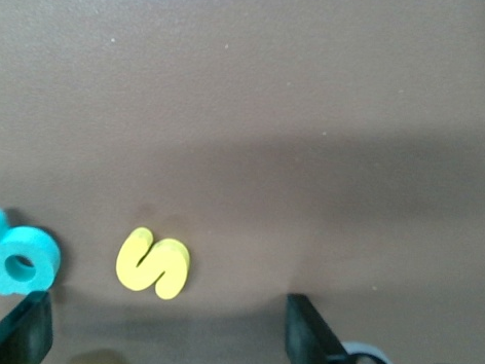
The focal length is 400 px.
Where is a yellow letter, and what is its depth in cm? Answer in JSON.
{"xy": [145, 265], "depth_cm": 13.7}
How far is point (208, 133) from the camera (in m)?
0.131
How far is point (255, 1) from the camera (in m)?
0.122
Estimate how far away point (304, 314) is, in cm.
12.8
